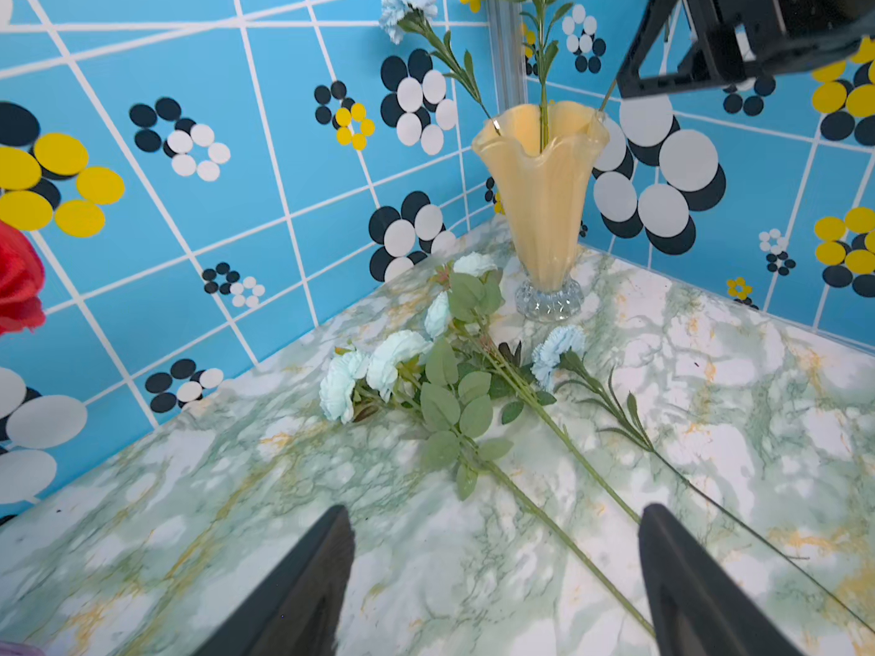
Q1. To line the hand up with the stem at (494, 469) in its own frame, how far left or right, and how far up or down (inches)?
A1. right: 0.3 inches, down: 8.8 inches

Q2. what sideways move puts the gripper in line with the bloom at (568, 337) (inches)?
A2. right: 3.5 inches

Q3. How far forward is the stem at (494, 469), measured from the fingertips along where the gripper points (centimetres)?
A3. approximately 21.0 centimetres

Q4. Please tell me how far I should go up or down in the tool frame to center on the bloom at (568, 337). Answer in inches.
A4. down: 6.2 inches

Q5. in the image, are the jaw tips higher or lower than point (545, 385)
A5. lower

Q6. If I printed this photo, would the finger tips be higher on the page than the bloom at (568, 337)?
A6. no

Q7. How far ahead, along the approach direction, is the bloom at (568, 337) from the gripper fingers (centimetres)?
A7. approximately 31.8 centimetres

